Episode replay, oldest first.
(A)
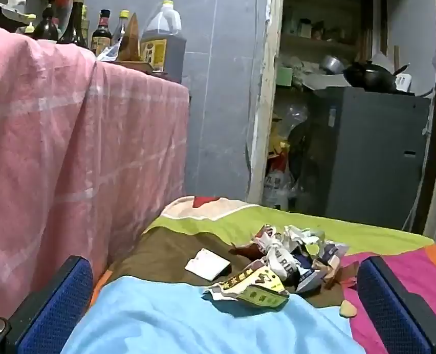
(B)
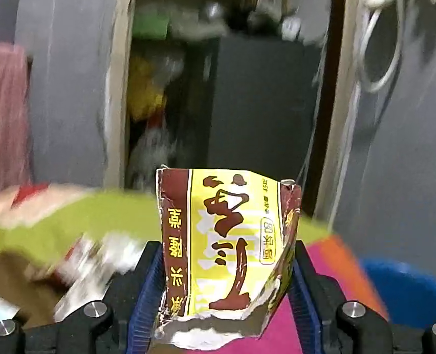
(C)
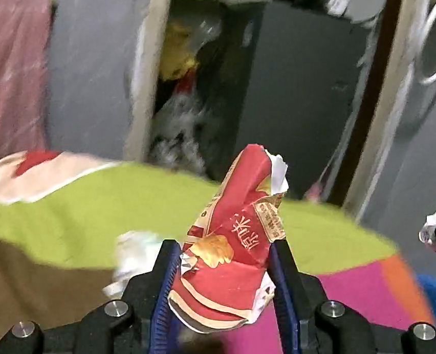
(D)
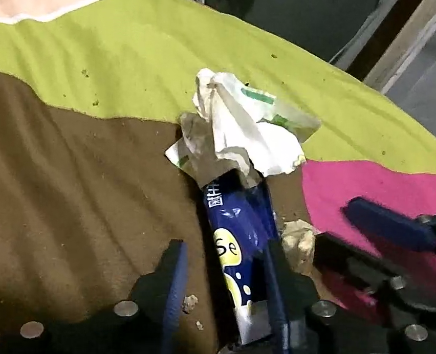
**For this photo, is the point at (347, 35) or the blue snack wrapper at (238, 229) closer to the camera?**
the blue snack wrapper at (238, 229)

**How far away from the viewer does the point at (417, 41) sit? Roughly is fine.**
around 29 inches

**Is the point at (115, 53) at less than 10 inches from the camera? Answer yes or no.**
yes

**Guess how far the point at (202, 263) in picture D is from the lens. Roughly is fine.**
around 5 inches

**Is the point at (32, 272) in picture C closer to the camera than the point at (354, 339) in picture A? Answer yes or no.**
yes

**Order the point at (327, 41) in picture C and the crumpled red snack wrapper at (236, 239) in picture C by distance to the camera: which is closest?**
the crumpled red snack wrapper at (236, 239) in picture C

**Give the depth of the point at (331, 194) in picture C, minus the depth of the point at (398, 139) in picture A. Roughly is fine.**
-7 inches

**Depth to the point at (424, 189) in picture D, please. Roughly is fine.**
around 9 inches

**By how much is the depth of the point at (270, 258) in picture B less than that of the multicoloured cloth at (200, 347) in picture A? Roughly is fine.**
6 inches

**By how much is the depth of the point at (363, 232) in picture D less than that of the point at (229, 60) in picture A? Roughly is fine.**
29 inches

